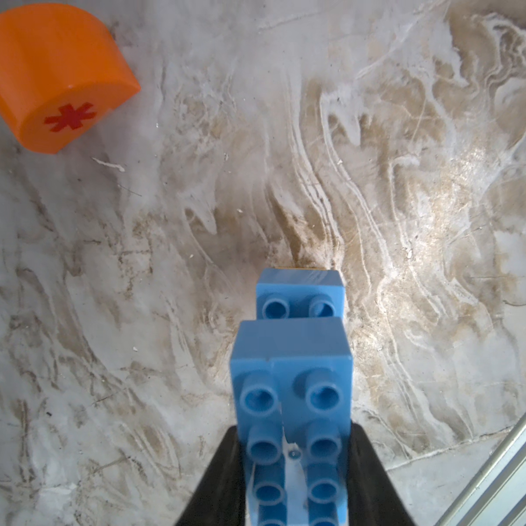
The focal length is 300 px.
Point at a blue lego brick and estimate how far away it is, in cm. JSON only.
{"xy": [296, 293], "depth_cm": 10.2}
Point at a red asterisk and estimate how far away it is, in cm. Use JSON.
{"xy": [71, 115], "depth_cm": 14.3}
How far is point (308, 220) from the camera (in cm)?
17.3
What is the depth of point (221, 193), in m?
0.170
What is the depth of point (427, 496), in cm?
23.1
